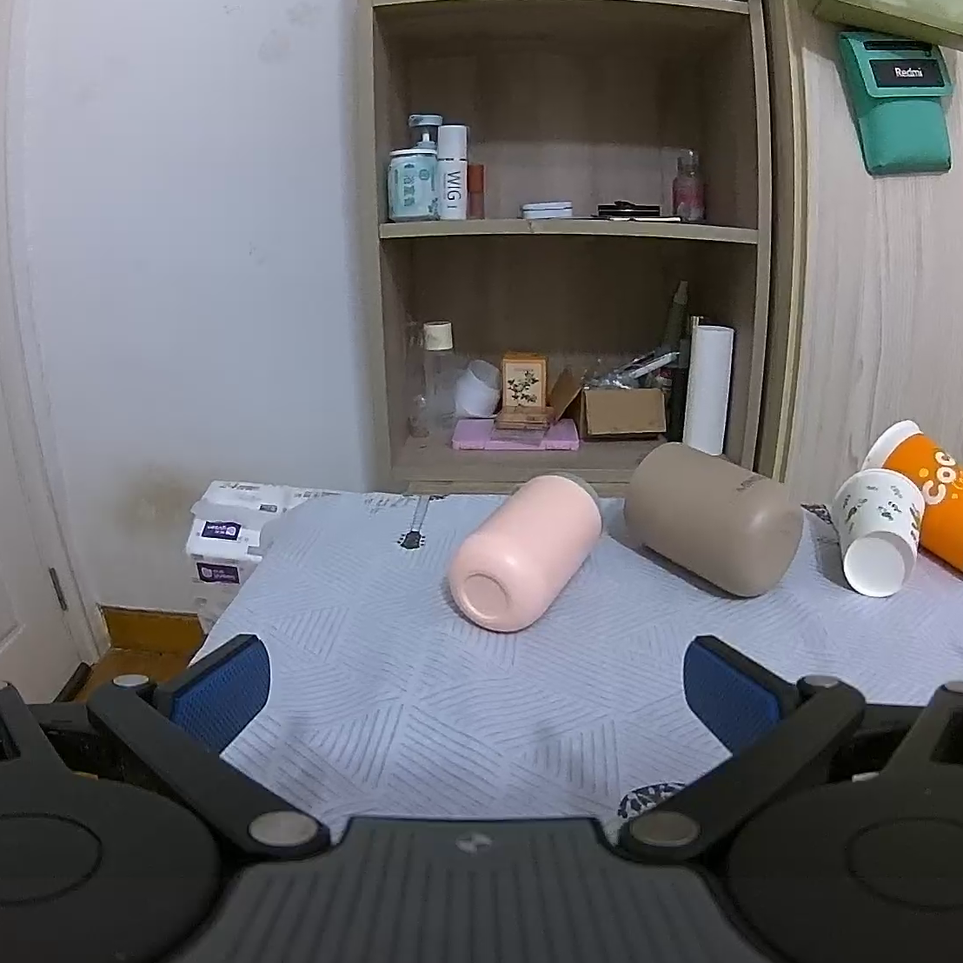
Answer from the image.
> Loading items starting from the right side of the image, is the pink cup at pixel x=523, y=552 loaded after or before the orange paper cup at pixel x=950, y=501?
After
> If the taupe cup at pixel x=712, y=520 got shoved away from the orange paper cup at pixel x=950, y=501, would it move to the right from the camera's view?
No
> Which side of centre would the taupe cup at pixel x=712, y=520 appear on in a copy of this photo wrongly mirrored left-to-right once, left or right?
Left
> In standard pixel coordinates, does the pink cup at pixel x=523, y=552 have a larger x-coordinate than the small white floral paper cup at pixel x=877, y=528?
No
